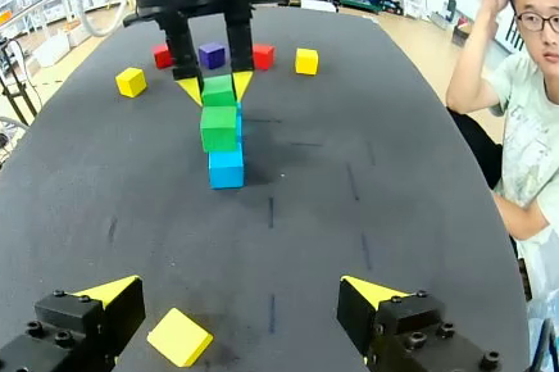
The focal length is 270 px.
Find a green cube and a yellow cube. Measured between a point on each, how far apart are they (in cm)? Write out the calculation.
Green cube: at (218, 123), depth ≈ 21.9 cm
Yellow cube: at (175, 336), depth ≈ 14.7 cm
Difference across the image ≈ 14.8 cm
Depth difference = 21.9 − 14.7 = 7.2 cm
Distance = √(difference across the image² + depth difference²) = √(14.8² + 7.2²) = 16.5 cm
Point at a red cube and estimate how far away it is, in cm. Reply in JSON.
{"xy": [263, 53], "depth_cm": 36.5}
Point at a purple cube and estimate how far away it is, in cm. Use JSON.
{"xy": [212, 53], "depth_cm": 36.7}
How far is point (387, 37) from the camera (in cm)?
51.4
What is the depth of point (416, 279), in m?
0.196
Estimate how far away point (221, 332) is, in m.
0.176
